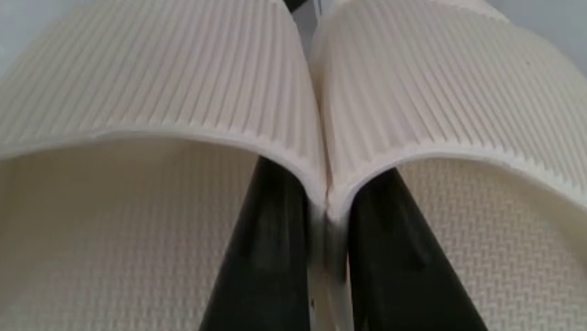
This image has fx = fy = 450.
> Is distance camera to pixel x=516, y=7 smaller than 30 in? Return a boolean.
True
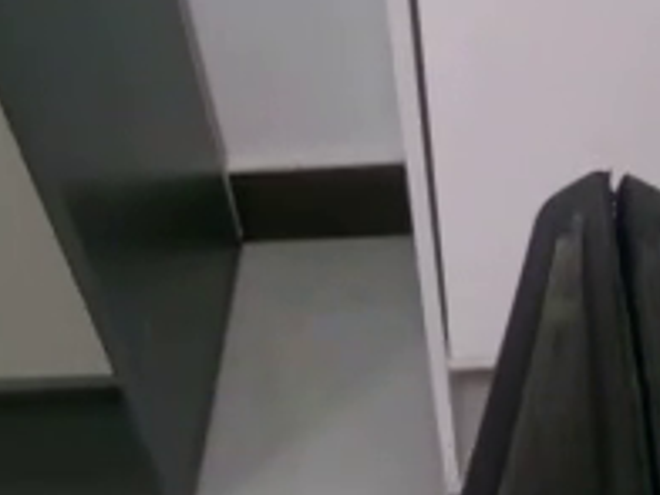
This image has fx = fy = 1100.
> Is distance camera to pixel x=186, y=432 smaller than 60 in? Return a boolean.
True
